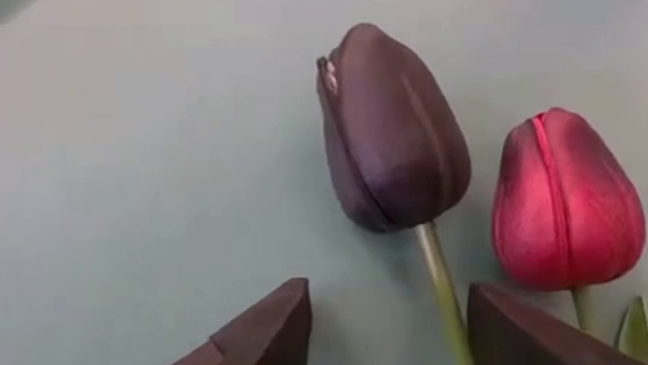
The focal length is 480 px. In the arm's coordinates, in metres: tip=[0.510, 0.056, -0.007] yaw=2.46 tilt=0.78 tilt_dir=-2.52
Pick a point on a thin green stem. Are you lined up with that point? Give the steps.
Thin green stem: at (453, 323)
Where the gripper would land if lowered vertically: (394, 305)
Offset right in the image ≈ 0.011 m
Offset up in the image ≈ -0.005 m
Image right, in the arm's axes = (cos(yaw), sin(yaw)) = (cos(2.46), sin(2.46)) = (-0.777, 0.630)
Image up, in the arm's axes = (-sin(yaw), cos(yaw)) = (-0.630, -0.777)
Move = offset right * image right + offset up * image up = 0.011 * (-0.777, 0.630) + (-0.005) * (-0.630, -0.777) = (-0.005, 0.011) m
New position = tip + move = (0.510, 0.056) + (-0.005, 0.011) = (0.505, 0.067) m
Distance to move = sqrt((-0.005)^2 + 0.011^2) = 0.012 m
Lined up (within 0.02 m)? 0.012 < 0.02, so yes
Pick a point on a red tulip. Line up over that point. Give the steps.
Red tulip: at (571, 232)
Where the gripper would land if lowered vertically: (394, 305)
Offset right in the image ≈ 0.030 m
Offset up in the image ≈ 0.010 m
Image right, in the arm's axes = (cos(yaw), sin(yaw)) = (cos(2.46), sin(2.46)) = (-0.777, 0.630)
Image up, in the arm's axes = (-sin(yaw), cos(yaw)) = (-0.630, -0.777)
Move = offset right * image right + offset up * image up = 0.030 * (-0.777, 0.630) + 0.010 * (-0.630, -0.777) = (-0.030, 0.011) m
New position = tip + move = (0.510, 0.056) + (-0.030, 0.011) = (0.480, 0.067) m
Distance to move = sqrt((-0.030)^2 + 0.011^2) = 0.032 m
Lined up to begin with (within 0.02 m)? 0.032 >= 0.02, so no
